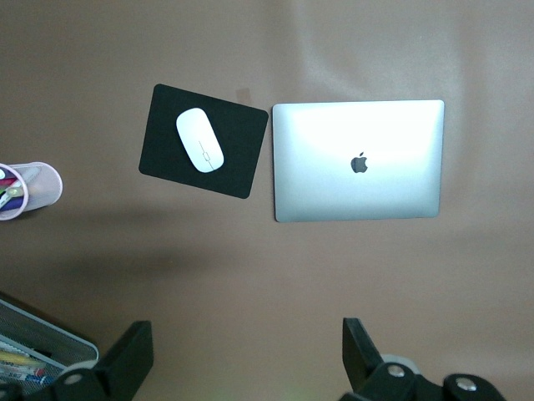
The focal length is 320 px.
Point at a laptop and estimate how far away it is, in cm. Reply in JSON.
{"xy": [355, 160], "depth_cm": 57.9}
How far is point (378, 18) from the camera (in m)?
0.546
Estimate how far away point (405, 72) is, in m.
0.561
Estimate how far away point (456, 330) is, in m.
0.644
